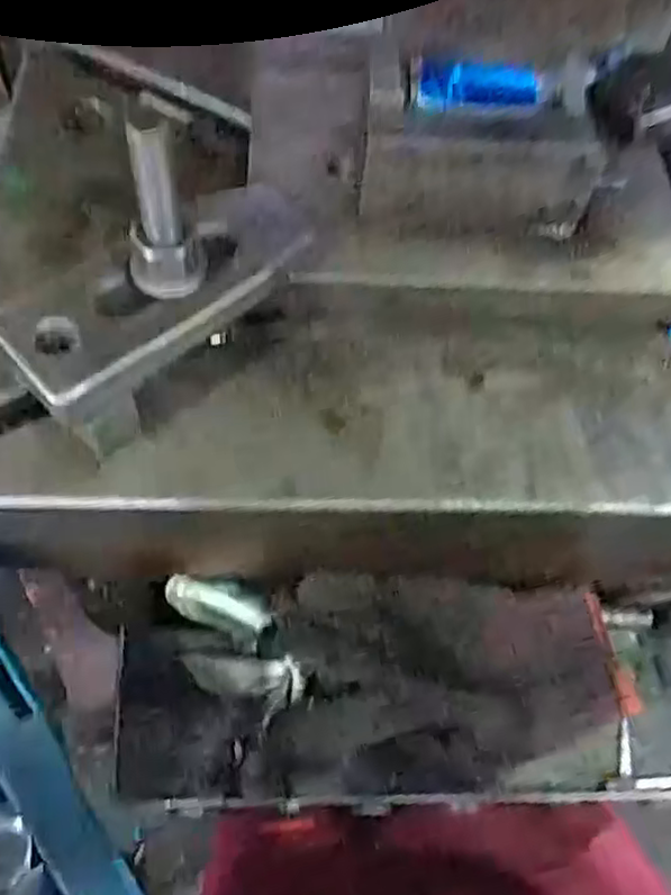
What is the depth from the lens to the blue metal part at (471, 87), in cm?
38.4
